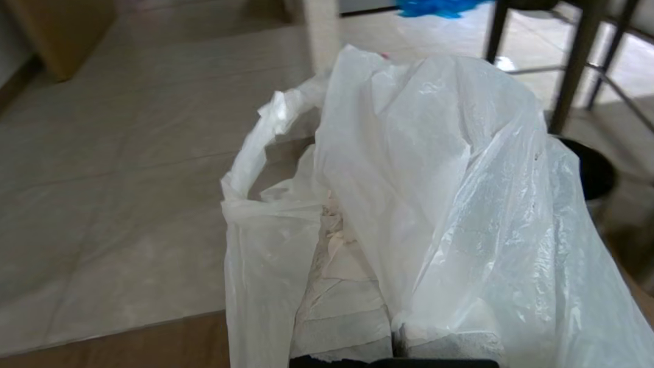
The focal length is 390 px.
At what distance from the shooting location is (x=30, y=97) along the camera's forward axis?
181.1 cm

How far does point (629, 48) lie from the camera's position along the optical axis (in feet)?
5.499

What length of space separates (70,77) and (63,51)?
120mm

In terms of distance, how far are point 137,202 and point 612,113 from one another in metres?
1.572

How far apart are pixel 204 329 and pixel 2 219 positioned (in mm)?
797

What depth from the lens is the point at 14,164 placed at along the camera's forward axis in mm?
1401

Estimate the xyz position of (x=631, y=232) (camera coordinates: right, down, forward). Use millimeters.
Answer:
(745, 118, 928)

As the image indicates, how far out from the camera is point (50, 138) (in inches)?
59.48

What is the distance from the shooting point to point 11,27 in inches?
75.04

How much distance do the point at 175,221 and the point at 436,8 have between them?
179.6 cm

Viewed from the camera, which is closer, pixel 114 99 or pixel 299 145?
pixel 299 145

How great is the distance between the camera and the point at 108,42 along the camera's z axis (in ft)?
7.416

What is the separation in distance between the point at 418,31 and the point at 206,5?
1.482m

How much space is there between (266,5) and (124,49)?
34.92 inches

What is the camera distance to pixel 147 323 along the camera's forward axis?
2.845ft

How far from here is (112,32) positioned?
240.5 centimetres

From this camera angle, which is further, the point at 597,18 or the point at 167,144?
the point at 167,144

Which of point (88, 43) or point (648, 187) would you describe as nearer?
point (648, 187)

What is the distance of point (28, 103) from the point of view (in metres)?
1.758

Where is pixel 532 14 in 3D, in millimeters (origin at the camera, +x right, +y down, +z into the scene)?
(1071, -879, 2028)

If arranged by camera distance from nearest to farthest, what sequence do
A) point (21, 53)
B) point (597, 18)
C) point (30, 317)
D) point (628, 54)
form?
point (597, 18)
point (30, 317)
point (628, 54)
point (21, 53)

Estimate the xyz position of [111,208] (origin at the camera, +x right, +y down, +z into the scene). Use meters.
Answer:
(-0.633, 0.073, 1.174)

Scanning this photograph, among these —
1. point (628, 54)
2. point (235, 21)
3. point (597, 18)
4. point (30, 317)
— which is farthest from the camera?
point (235, 21)
